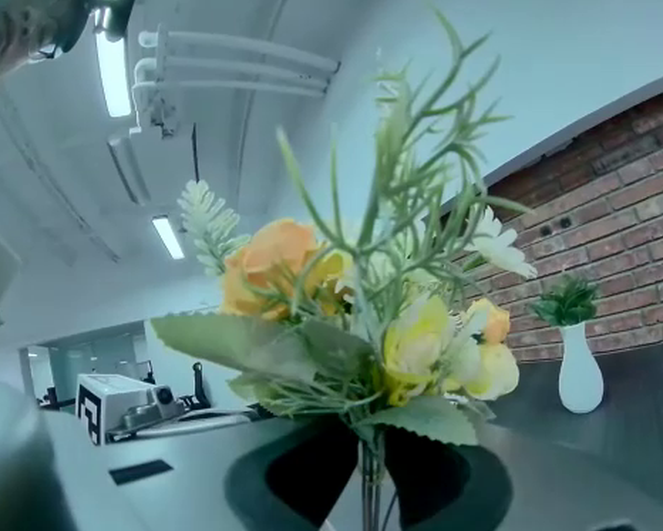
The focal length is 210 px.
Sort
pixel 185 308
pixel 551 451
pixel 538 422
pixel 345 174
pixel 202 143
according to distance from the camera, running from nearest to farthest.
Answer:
pixel 551 451 < pixel 538 422 < pixel 345 174 < pixel 202 143 < pixel 185 308

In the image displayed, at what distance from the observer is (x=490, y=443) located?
28.2 centimetres

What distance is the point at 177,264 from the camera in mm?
4027

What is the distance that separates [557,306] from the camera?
11.23 inches

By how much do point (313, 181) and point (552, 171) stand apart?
1554mm

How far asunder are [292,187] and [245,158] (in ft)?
2.548

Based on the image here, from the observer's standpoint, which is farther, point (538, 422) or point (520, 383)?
point (520, 383)

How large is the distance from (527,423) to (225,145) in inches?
122.95

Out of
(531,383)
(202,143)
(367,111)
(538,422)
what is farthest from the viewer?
(202,143)

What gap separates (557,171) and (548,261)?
305mm

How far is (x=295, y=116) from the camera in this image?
205.2cm

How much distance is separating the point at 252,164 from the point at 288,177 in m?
0.593

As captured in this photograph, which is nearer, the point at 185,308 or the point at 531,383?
the point at 531,383

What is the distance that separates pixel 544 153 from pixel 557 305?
0.519 meters

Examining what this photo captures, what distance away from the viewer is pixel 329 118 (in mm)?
1457

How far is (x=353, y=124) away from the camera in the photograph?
3.956 ft

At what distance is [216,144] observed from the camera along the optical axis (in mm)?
2241

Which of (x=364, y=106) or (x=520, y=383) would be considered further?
(x=364, y=106)

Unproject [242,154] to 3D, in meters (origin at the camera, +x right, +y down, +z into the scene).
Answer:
(-1.025, -1.260, 2.344)

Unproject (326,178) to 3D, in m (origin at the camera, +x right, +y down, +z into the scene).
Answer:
(-0.047, -0.620, 1.527)

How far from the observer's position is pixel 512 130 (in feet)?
1.541

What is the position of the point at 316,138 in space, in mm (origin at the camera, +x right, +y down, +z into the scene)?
(-143, -1003, 1640)

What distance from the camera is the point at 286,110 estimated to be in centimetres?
196.6
